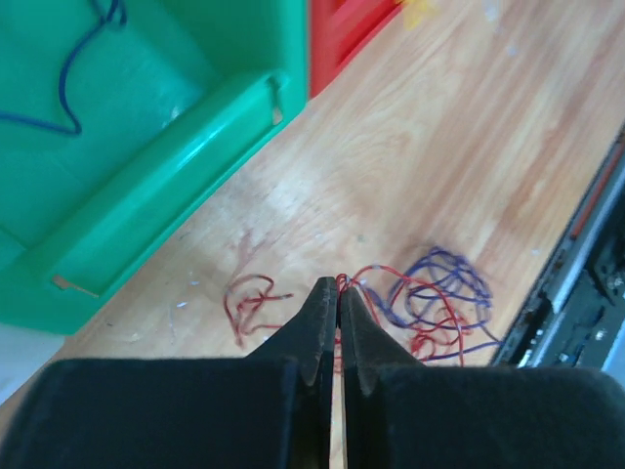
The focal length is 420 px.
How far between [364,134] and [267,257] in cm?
8.4

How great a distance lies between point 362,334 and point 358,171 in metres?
0.145

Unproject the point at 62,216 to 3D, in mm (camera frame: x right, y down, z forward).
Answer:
(-91, -7, 160)

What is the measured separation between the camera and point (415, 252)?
25.3 cm

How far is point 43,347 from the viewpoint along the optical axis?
0.437 feet

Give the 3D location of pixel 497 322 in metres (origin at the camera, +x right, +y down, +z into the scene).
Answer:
(0.137, 0.065, 0.302)

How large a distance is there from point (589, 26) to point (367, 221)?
0.849 ft

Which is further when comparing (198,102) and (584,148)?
(584,148)

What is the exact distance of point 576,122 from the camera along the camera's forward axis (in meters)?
0.323

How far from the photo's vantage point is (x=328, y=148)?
0.708ft

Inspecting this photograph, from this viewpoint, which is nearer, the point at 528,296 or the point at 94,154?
the point at 94,154

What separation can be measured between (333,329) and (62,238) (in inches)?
3.49

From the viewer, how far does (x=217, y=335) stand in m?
0.198

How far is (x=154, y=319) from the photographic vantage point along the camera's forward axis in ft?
0.605

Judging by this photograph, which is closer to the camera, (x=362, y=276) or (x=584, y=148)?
(x=362, y=276)

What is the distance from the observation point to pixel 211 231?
0.192 m

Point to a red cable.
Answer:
[345,280]

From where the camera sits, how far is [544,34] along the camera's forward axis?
0.291m
